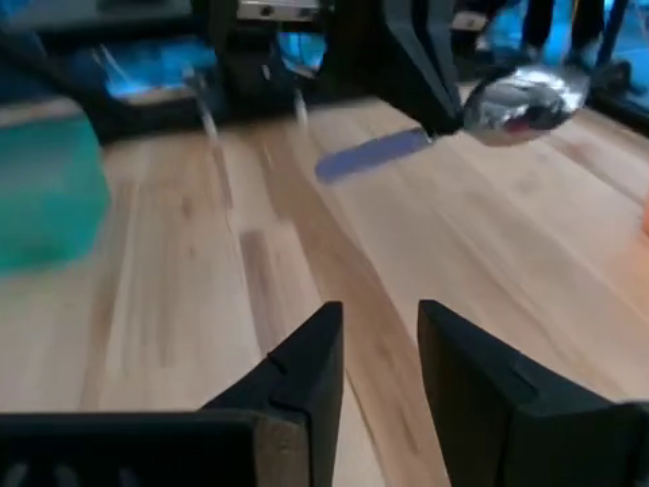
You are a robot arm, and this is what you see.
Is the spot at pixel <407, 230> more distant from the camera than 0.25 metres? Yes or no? Yes.
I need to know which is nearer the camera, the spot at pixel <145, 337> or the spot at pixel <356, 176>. The spot at pixel <145, 337>.
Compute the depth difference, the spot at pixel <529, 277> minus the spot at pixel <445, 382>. 0.203 metres.
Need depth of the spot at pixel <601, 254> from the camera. 0.298 metres.
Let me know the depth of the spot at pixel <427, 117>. 0.218 metres.
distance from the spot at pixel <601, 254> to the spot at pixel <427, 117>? 0.177 metres.
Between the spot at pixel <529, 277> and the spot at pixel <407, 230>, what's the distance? 0.094 metres.
